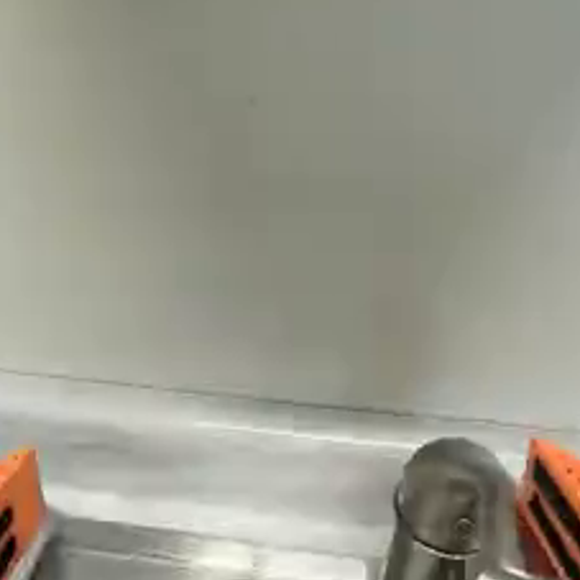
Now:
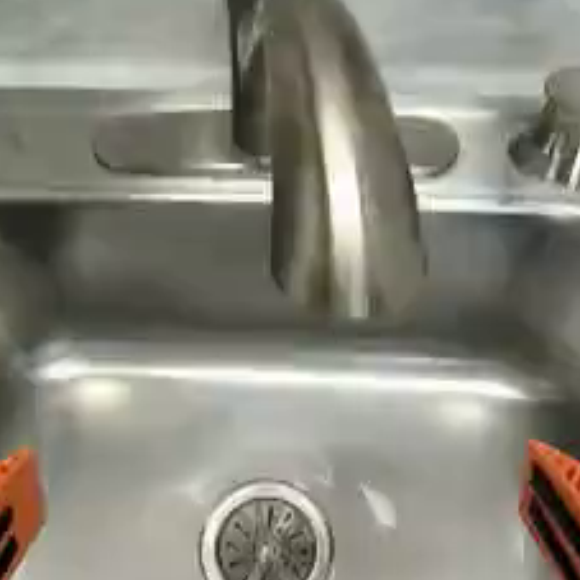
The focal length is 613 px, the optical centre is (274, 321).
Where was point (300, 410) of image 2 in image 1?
out of view
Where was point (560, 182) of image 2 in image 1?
out of view
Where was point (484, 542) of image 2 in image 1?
out of view
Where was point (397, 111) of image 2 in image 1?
out of view
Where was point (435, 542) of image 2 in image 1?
out of view
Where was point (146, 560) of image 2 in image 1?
out of view
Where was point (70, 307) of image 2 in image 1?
out of view
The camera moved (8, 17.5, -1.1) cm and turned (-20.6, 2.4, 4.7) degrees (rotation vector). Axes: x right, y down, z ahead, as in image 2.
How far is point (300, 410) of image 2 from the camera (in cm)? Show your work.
Match in image 1: out of view, so can't triangulate
Depth by eye ≈ 54.8 cm
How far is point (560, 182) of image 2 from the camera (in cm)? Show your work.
Match in image 1: out of view, so can't triangulate
Depth by eye ≈ 41.9 cm
